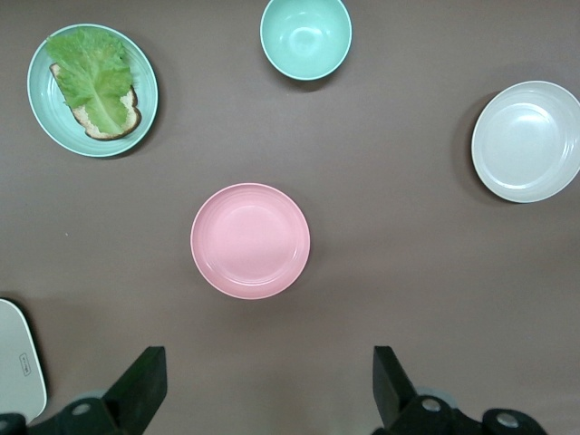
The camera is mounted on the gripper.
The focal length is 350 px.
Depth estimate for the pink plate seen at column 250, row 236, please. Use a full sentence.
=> Judging by eye, the pink plate is 60.5cm from the camera.
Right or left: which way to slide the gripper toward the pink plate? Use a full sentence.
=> The lateral correction needed for the pink plate is to the left.
